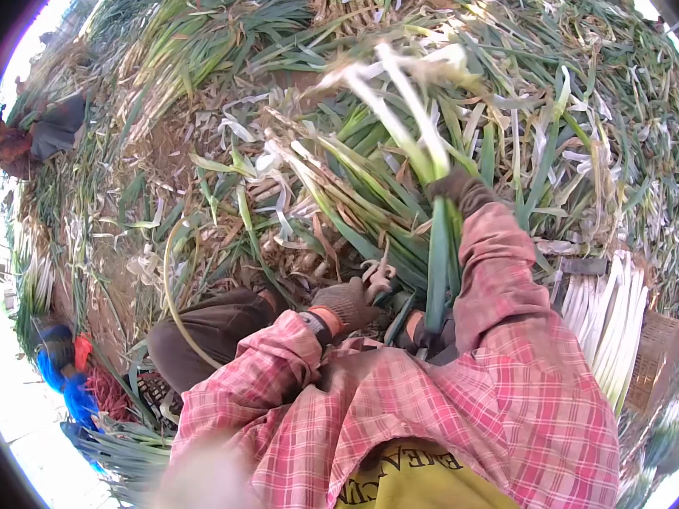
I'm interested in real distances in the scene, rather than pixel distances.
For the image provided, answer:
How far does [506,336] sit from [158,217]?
108.9 centimetres

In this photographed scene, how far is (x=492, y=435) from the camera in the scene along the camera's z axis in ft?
0.537

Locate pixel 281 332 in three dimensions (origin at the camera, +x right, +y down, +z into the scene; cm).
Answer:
(-8.2, 11.0, 34.9)

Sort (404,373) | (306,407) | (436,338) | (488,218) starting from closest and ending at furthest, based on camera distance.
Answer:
(306,407)
(404,373)
(488,218)
(436,338)

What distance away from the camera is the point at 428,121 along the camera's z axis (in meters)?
0.447

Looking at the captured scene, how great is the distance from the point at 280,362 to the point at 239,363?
5.8 cm

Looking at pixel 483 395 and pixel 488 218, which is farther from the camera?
pixel 488 218

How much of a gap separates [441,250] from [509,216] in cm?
17.0

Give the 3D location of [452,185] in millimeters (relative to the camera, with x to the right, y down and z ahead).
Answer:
(198, -122, 417)

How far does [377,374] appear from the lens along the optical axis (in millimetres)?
292

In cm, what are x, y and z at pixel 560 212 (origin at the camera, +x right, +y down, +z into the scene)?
(62.7, -12.0, 53.7)

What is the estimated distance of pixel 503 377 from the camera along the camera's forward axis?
0.205 m

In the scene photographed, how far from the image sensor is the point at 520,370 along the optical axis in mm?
188

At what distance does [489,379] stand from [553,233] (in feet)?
2.277

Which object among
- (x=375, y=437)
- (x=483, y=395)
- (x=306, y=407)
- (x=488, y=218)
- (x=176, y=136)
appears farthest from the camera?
(x=176, y=136)

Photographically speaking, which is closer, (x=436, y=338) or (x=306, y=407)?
(x=306, y=407)

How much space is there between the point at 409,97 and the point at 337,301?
0.424 m

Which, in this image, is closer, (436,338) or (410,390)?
(410,390)

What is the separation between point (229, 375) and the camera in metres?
0.298

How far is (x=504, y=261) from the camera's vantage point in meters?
0.301

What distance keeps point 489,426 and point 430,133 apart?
0.487m

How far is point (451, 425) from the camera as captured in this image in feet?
0.609

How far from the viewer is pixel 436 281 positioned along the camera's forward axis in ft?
1.617
